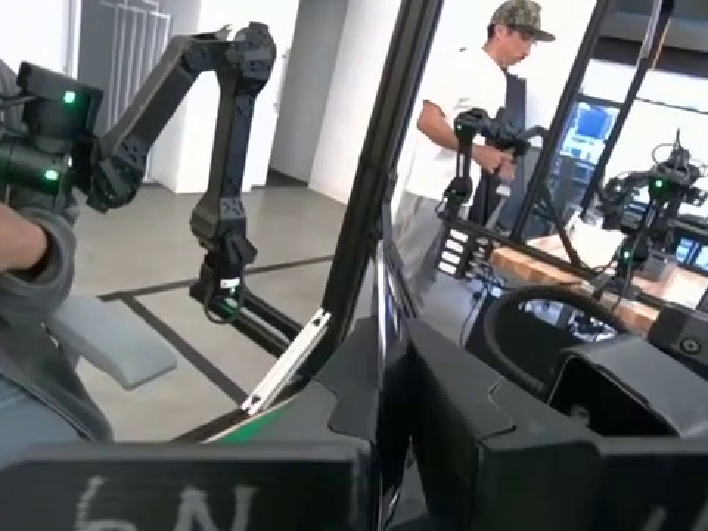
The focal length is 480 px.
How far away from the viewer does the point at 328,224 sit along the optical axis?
455.5cm

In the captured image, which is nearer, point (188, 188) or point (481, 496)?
point (481, 496)

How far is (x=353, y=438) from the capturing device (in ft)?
0.193

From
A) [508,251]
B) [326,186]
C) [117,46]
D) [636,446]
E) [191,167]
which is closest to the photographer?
[636,446]

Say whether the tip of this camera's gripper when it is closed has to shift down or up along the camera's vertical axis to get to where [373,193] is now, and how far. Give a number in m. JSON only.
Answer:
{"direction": "up", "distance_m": 0.101}

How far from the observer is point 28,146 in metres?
0.455

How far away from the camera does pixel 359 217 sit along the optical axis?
571 mm

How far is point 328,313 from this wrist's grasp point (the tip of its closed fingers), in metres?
0.525

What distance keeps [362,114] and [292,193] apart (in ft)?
3.774

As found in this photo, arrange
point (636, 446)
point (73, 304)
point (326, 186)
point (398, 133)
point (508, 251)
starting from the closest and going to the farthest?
1. point (636, 446)
2. point (398, 133)
3. point (73, 304)
4. point (508, 251)
5. point (326, 186)

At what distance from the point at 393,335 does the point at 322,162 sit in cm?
484.8

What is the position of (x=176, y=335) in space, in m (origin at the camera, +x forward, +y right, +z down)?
(2.363, -0.873, 0.344)

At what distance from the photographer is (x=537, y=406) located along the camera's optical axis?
0.068m

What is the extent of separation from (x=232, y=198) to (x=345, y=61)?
415.9 centimetres

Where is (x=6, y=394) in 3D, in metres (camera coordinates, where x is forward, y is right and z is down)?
(0.482, -0.351, 0.130)

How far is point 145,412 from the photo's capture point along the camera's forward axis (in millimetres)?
1820

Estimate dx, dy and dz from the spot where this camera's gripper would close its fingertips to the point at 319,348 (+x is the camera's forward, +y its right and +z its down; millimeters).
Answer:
(538, -57, 94)

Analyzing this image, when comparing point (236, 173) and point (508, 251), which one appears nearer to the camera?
point (236, 173)

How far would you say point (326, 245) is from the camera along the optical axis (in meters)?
4.028

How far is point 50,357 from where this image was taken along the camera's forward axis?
57.5cm

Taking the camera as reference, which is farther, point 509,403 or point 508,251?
point 508,251

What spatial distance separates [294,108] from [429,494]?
491.6 cm

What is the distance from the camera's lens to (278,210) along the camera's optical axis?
181.84 inches

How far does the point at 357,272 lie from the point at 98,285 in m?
2.487

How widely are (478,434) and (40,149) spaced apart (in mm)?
528

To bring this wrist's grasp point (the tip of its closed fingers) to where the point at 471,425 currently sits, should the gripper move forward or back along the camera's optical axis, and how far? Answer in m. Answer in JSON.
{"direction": "back", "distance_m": 0.045}

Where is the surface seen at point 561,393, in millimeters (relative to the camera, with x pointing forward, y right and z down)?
(172, 74, 46)
